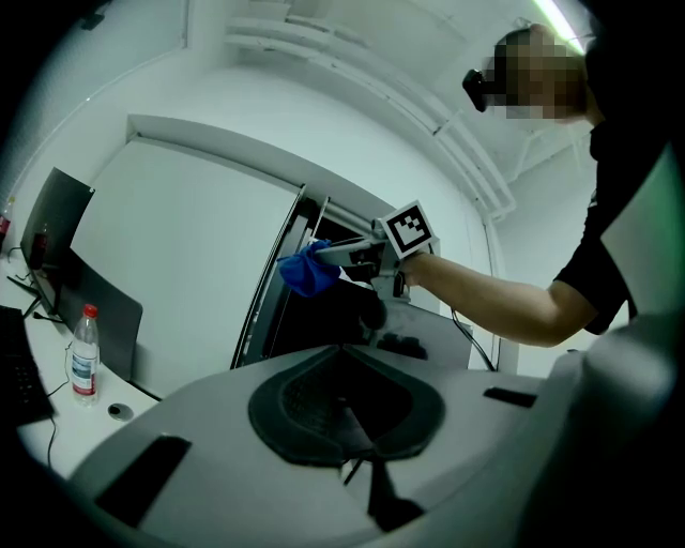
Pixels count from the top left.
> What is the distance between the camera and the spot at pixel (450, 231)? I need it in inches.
41.0
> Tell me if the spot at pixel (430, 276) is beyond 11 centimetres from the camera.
yes
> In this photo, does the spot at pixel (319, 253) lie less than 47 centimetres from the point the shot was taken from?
yes
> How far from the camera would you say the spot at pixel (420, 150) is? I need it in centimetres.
129.7
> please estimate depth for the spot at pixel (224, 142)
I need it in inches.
22.3
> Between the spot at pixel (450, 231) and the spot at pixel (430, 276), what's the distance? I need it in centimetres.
109.5
